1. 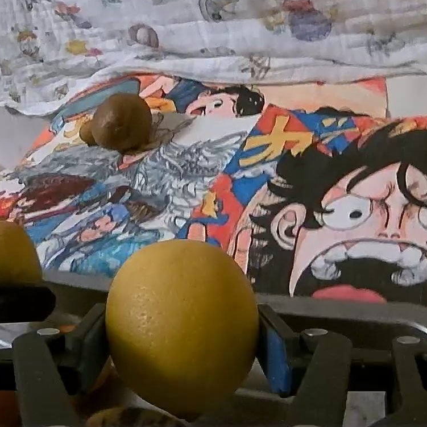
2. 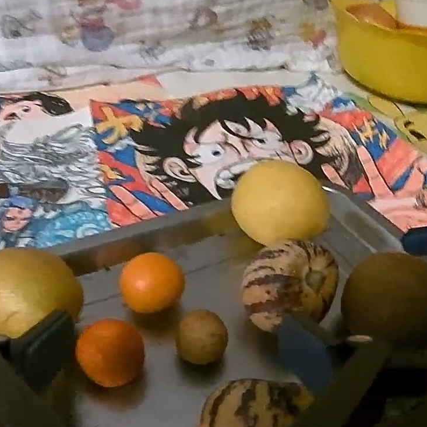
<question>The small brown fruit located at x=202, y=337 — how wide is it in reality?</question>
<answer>0.027 metres</answer>
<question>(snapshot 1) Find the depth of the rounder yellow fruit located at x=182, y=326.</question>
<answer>0.113 metres</answer>
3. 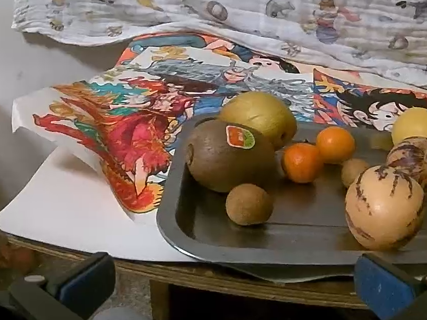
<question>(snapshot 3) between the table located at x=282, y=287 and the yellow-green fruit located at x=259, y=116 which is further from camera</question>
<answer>the yellow-green fruit</answer>
